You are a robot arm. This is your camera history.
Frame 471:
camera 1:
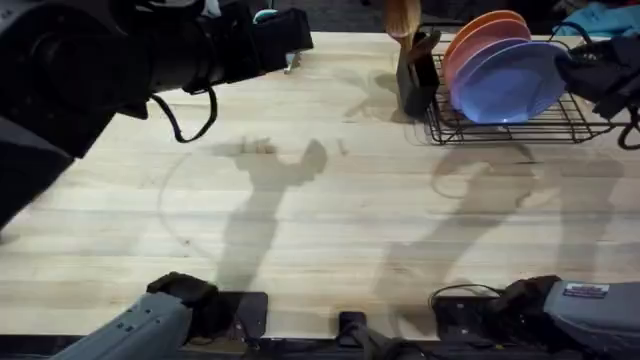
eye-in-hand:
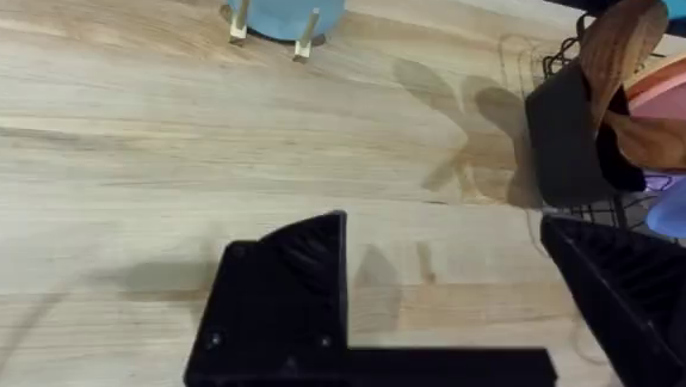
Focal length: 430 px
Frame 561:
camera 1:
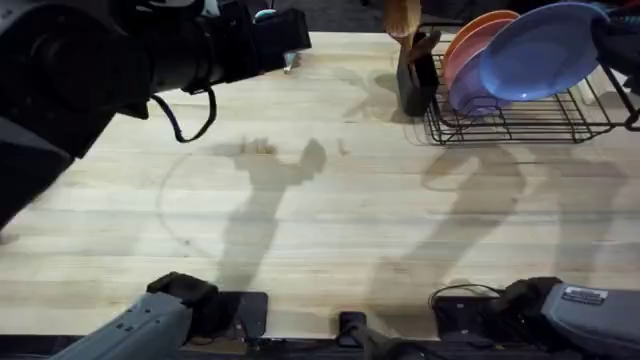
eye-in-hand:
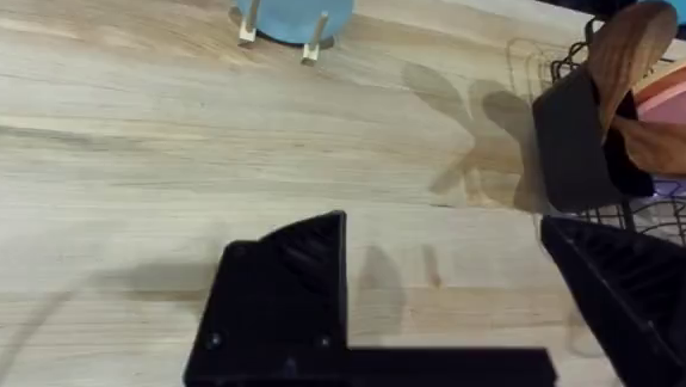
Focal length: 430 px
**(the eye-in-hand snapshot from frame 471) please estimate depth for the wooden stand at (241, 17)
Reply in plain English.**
In camera coordinates, the wooden stand at (241, 17) has a depth of 436 mm.

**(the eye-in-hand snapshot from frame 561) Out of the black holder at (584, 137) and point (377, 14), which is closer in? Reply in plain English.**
Of the black holder at (584, 137) and point (377, 14), nearest the camera position is the black holder at (584, 137).

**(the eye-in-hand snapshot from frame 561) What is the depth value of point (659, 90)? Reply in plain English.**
As far as I can tell, point (659, 90) is 488 mm from the camera.

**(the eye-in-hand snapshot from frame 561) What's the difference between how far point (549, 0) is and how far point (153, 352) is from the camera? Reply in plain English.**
The depth of point (549, 0) exceeds that of point (153, 352) by 1517 mm.

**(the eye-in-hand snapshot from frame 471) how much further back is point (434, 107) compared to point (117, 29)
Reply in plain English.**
Relative to the camera, point (434, 107) is deeper than point (117, 29) by 103 mm.

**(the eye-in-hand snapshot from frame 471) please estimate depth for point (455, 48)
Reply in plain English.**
Point (455, 48) appears at a camera distance of 564 mm.

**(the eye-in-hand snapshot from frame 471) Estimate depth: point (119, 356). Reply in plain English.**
The camera sees point (119, 356) at a depth of 358 mm.

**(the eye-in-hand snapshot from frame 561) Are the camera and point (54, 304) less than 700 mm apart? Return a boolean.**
true

